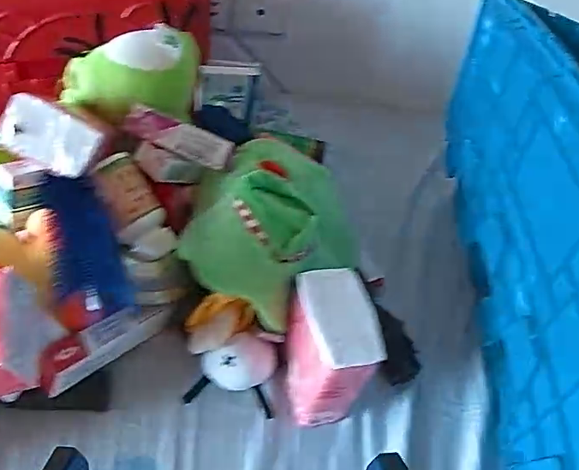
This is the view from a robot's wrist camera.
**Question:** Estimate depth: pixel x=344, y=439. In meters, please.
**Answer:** about 0.452 m

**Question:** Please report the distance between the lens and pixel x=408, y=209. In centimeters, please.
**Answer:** about 68.3 cm

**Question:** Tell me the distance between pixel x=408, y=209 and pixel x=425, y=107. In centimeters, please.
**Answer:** about 27.5 cm

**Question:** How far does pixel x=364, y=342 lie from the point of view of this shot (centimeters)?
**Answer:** about 39.5 cm

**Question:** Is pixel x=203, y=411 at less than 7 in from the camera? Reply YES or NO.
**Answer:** NO

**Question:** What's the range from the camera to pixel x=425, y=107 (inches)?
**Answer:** about 34.3 in

